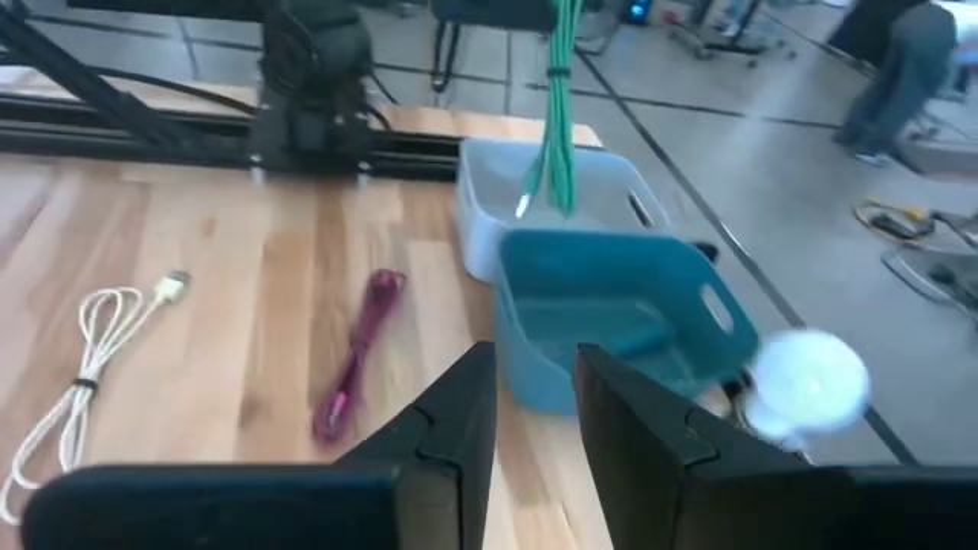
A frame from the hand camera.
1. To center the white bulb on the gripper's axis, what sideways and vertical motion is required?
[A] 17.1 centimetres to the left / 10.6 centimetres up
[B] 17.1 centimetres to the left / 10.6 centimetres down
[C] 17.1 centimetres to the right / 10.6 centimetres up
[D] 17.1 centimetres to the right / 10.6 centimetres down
D
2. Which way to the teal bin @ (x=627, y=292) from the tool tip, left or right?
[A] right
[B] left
A
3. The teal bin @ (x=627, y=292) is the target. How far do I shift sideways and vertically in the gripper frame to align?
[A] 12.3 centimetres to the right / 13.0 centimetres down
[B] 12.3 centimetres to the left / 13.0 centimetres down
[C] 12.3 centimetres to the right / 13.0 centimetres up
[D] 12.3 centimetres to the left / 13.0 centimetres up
A
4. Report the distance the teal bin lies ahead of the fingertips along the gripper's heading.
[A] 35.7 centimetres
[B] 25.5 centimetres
A
